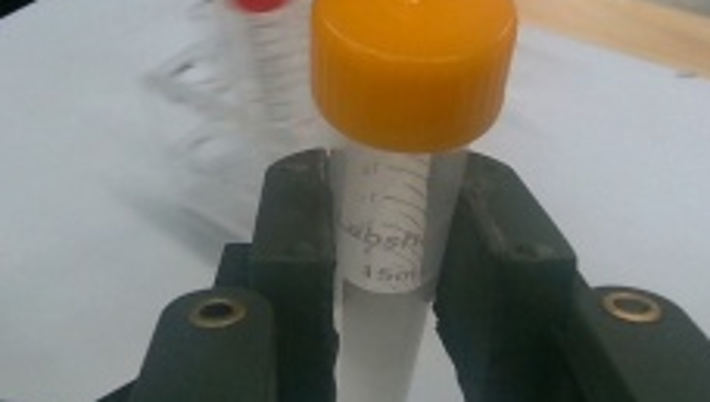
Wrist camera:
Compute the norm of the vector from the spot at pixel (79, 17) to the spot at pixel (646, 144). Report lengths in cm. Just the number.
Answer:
36.6
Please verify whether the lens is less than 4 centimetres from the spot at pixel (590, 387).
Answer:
nope
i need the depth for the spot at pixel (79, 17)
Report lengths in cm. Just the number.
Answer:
45.8
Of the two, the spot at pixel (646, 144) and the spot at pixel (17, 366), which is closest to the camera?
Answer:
spot at pixel (17, 366)
